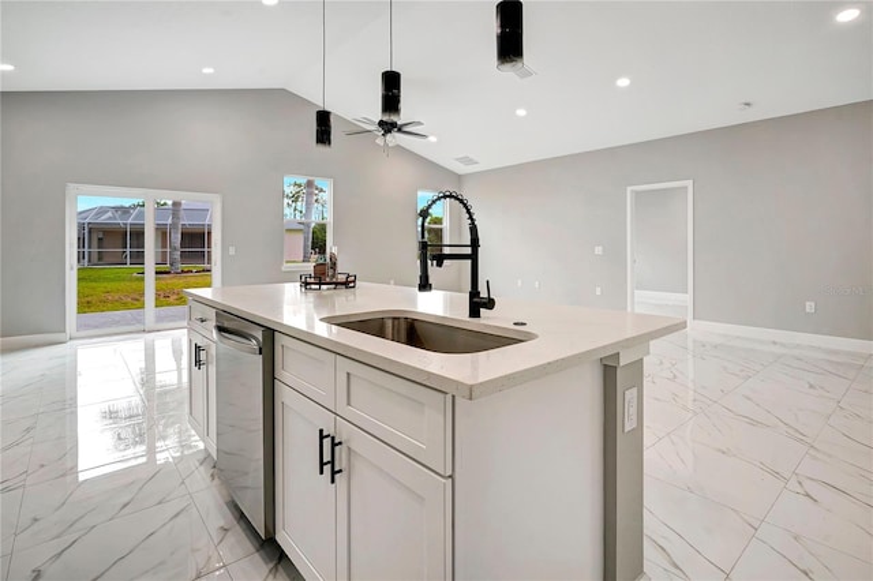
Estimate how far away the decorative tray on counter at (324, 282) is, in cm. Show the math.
Edges: (299, 282), (356, 281)
Actual span: about 35.6 cm
Span in pixels = sqrt((356 - 299)^2 + (282 - 281)^2) = 57 px
Focal length: about 440 px
Distance = focal length * actual span / span in pixels = 440 * 35.6 / 57 = 274.8 cm
